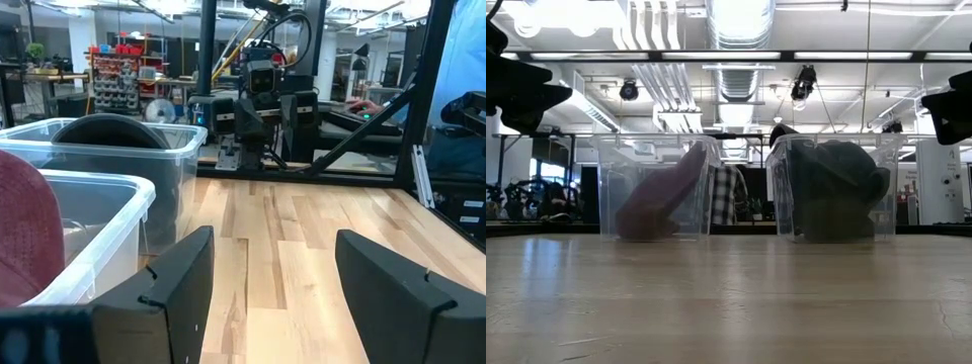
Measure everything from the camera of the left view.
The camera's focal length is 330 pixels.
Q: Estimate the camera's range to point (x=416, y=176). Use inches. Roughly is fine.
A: 29
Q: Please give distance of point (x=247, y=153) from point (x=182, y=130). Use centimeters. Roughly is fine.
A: 26
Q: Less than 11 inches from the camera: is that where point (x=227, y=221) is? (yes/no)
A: no
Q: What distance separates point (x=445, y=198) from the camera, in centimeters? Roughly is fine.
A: 77
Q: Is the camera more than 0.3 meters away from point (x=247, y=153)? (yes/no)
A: yes
